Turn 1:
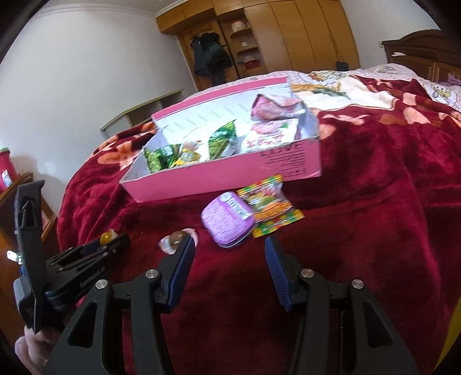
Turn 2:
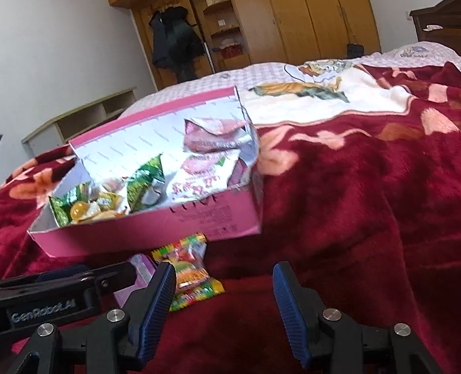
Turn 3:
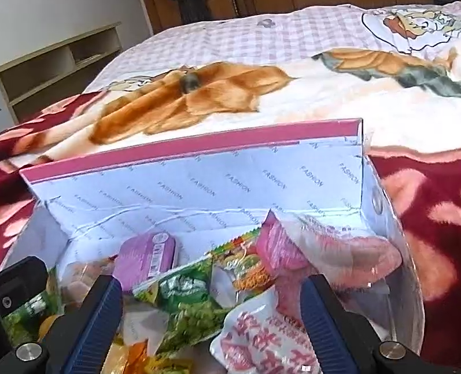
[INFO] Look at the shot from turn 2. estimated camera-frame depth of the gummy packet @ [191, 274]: 0.180 m.
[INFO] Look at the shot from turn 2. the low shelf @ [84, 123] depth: 1.548 m.
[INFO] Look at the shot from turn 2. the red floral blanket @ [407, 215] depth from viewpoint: 0.162 m.
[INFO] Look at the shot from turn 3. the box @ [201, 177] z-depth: 0.258 m.
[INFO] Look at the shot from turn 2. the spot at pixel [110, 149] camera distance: 0.343 m.
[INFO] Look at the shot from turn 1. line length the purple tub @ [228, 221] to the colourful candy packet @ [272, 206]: 0.047 m.
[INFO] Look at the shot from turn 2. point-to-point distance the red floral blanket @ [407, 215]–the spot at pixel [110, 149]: 0.380 m.
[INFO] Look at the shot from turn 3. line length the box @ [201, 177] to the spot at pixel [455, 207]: 0.198 m.
